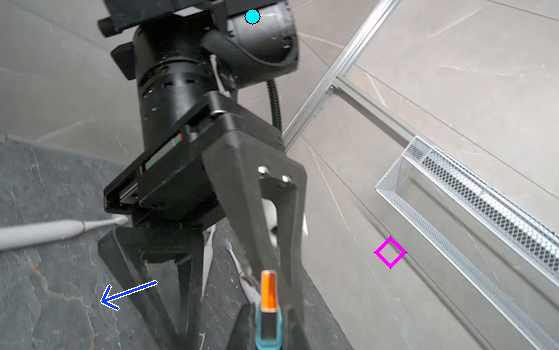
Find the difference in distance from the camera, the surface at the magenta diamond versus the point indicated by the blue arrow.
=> 0.301 metres
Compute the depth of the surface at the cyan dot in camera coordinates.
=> 0.188 metres
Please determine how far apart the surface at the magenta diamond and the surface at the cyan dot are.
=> 0.614 metres
